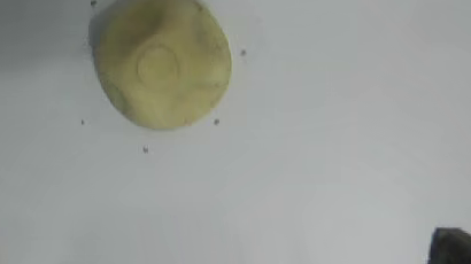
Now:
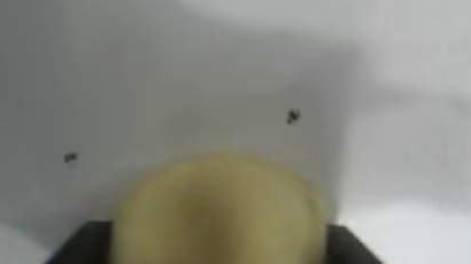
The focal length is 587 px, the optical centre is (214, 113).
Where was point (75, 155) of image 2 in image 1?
[97, 0]
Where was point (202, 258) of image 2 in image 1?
[153, 24]
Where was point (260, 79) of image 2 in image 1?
out of view
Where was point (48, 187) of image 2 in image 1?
[85, 16]
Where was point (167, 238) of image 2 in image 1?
[138, 20]
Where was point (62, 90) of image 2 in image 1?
out of view
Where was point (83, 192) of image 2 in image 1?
[101, 17]
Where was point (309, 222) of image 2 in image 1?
[199, 16]
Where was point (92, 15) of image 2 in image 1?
out of view
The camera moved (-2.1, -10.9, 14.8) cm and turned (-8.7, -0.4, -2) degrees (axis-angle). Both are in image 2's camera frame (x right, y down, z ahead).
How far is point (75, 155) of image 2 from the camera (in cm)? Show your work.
In image 1: (97, 0)
Lens distortion: small
With the camera's turn undone = (97, 0) rotated by (8.7, 0.4, 2) degrees = (102, -100)
Disparity in y = -100 - 155 = -255 px
Pixels from centre = -100 - 113 = -213 px
Depth = (focal length × move down - pixels from centre × move ahead) / disparity = (587 × (-10.9) - (-213) × 14.8) / (-255) = (-6398.3 - (-3152.4)) / (-255) = -3245.9 / (-255) = 12.7 cm
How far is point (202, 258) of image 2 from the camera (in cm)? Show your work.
In image 1: (153, 24)
Lens distortion: small
With the camera's turn undone = (153, 24) rotated by (8.7, 0.4, 2) degrees = (160, -72)
Disparity in y = -72 - 258 = -330 px
Pixels from centre = -72 - 113 = -185 px
Depth = (focal length × move down - pixels from centre × move ahead) / disparity = (587 × (-10.9) - (-185) × 14.8) / (-330) = (-6398.3 - (-2738)) / (-330) = -3660.3 / (-330) = 11.1 cm
